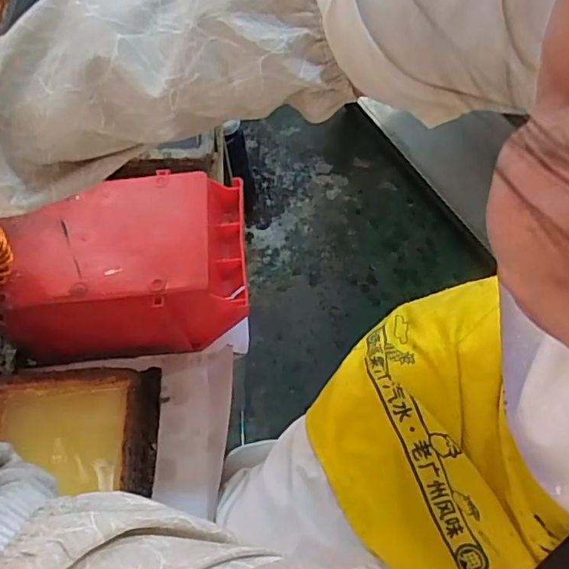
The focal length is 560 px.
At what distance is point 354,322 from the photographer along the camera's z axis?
57.03 inches

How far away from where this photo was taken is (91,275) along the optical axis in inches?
20.05

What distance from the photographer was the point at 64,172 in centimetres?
35.8

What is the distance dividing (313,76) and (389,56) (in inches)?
1.55

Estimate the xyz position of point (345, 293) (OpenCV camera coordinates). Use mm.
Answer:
(166, 27, 1502)

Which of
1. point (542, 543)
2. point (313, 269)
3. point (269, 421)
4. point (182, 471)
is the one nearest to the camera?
point (542, 543)

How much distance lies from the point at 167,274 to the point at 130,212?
0.256 feet

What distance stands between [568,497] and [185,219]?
386mm

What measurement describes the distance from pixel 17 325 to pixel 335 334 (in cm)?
99.3

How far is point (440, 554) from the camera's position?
46.7cm

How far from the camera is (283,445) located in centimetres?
49.5

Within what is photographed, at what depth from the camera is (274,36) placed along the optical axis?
0.900 ft

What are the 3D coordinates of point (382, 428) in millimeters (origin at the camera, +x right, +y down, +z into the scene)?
(85, 126, 475)

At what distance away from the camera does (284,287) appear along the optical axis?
152.1 centimetres

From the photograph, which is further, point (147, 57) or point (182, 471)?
point (182, 471)

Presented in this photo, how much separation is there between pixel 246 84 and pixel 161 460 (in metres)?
0.383

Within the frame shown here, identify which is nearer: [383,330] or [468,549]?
[468,549]

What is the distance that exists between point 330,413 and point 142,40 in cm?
32.5

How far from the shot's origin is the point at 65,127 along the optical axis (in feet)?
1.037

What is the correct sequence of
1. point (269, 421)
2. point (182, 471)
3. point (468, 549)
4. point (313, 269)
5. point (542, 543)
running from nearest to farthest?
point (542, 543)
point (468, 549)
point (182, 471)
point (269, 421)
point (313, 269)

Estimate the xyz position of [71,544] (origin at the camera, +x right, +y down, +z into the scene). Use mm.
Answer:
(-122, 150, 323)

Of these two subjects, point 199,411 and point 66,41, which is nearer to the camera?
point 66,41

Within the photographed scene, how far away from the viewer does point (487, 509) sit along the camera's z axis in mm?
448
